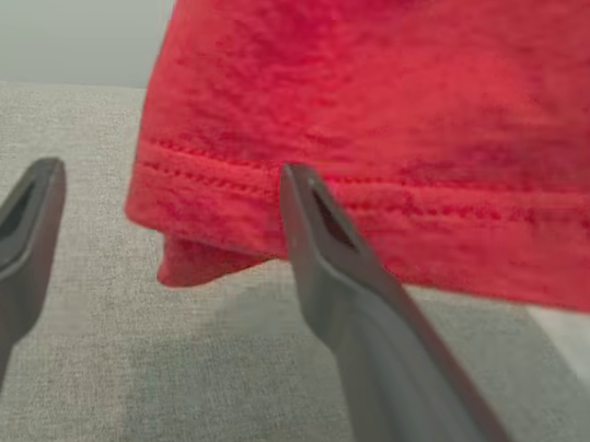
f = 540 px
Pick the farther one: the point at [350, 297] or the point at [135, 78]. Reply in plain English.
=> The point at [135, 78] lies farther out.
Pick the farther one: the point at [310, 368] or the point at [20, 400]. Reply in plain English.
=> The point at [310, 368] lies farther out.
Pick the farther one: the point at [227, 367] or the point at [99, 159]. Reply in plain English.
=> The point at [99, 159] lies farther out.
